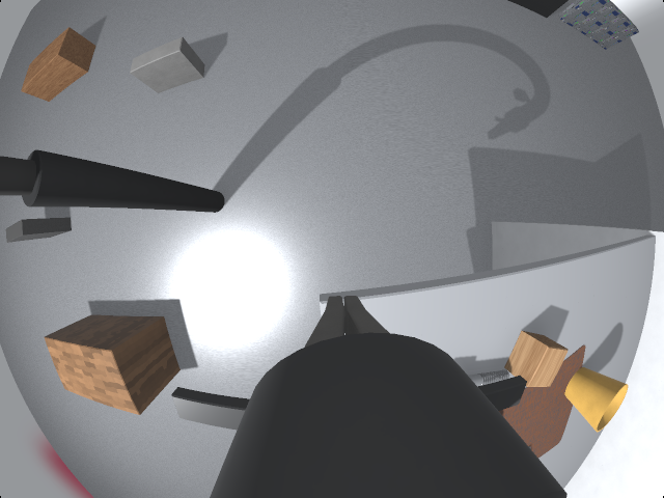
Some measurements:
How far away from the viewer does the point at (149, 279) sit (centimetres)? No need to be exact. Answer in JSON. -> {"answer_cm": 102}
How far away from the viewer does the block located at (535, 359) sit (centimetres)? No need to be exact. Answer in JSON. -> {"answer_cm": 21}
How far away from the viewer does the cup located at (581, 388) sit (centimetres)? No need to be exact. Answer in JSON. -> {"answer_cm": 23}
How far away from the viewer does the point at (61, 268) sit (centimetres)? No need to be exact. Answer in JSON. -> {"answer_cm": 99}
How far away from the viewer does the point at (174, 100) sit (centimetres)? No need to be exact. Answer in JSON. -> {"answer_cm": 93}
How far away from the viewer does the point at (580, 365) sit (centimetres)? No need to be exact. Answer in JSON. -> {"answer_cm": 26}
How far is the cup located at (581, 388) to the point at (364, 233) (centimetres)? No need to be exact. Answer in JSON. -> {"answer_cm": 89}
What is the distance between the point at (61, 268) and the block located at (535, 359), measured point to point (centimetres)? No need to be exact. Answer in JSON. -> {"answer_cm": 211}
